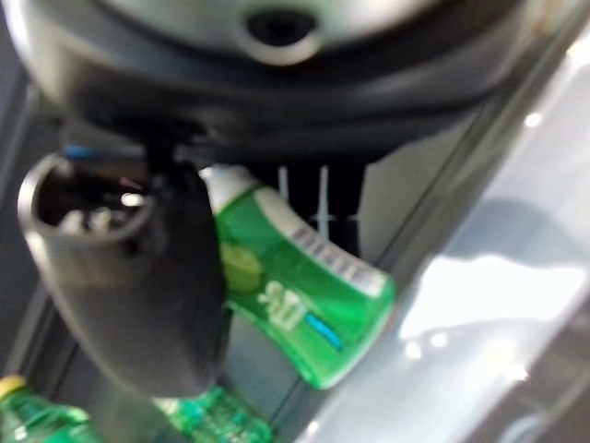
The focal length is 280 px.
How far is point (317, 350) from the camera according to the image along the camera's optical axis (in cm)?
8.9

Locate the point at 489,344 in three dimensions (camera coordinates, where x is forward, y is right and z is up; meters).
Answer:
(0.154, 0.108, -0.063)

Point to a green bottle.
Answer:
(300, 281)

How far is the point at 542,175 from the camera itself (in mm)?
139

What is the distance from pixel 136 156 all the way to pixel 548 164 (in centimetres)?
17.9

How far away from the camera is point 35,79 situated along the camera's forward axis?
4.6cm

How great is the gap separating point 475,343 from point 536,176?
9.4cm

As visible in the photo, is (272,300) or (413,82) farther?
(272,300)

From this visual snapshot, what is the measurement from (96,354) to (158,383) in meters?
0.018

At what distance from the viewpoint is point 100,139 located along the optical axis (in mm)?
56

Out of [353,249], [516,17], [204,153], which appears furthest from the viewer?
[353,249]

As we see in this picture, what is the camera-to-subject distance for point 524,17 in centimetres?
4.5

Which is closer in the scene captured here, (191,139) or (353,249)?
(191,139)

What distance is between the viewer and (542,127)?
0.458ft

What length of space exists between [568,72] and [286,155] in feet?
0.539

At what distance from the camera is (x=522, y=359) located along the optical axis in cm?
15.5

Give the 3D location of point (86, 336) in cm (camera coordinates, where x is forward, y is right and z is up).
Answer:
(6.2, -4.6, -2.3)

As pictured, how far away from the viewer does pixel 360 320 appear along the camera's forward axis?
0.290 feet
